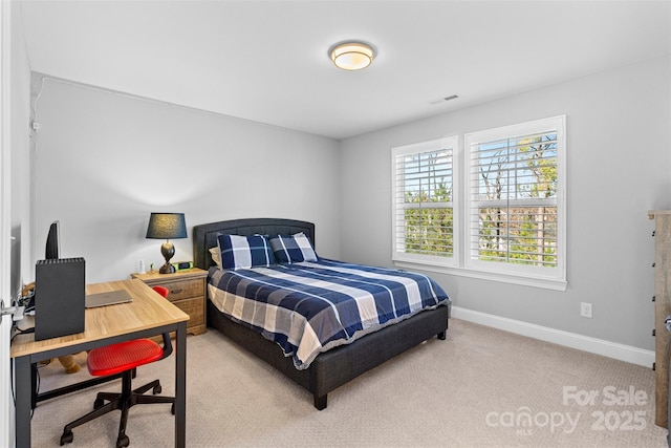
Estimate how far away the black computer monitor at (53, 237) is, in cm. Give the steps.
Opposite edges: (53, 222), (53, 259)
Physical size ≈ 18.5 cm
Apparent size = 259 - 222 = 37 px
Focal length ≈ 330 px
Depth = focal length × physical size / apparent size = 330 × 18.5 / 37 = 165.0 cm
